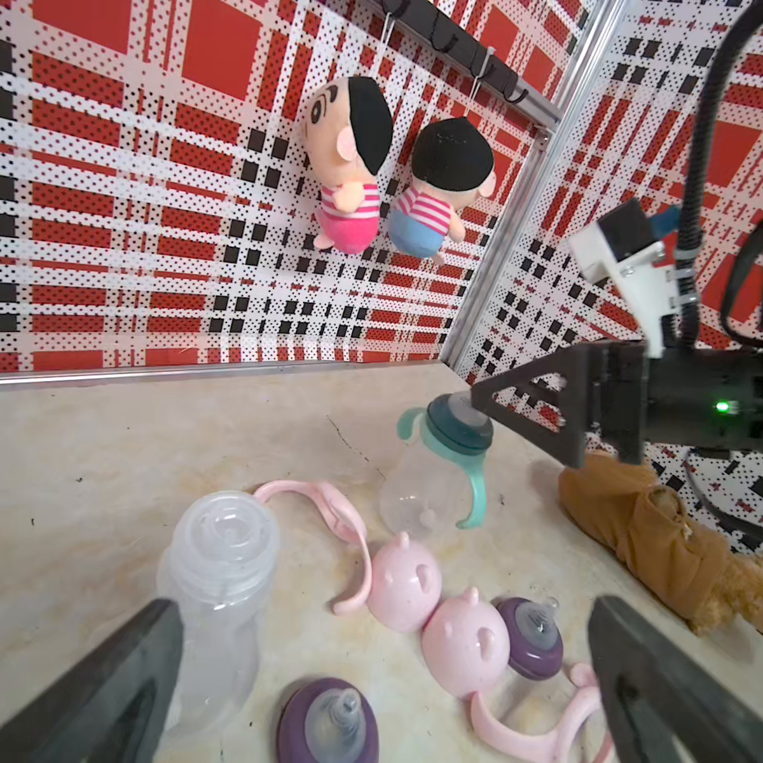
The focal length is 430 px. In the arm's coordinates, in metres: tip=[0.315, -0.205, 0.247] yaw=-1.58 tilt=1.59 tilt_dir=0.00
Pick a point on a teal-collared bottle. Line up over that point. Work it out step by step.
Teal-collared bottle: at (433, 477)
Where the gripper would land: below the picture
Offset right in the picture ≈ 0.104 m
Offset up in the picture ≈ 0.273 m
Picture right, in the arm's axes = (cos(yaw), sin(yaw)) = (cos(-1.58), sin(-1.58)) = (-0.009, -1.000)
Picture up, in the arm's axes = (-sin(yaw), cos(yaw)) = (1.000, -0.009)
Move = offset right * picture right + offset up * picture up = 0.104 * (-0.009, -1.000) + 0.273 * (1.000, -0.009) = (0.272, -0.106) m
Goal = tip + move = (0.315, -0.205) + (0.272, -0.106) = (0.587, -0.311) m
Distance to move = sqrt(0.272^2 + (-0.106)^2) = 0.292 m
Already lined up (within 0.02 m)? 0.292 >= 0.02, so no
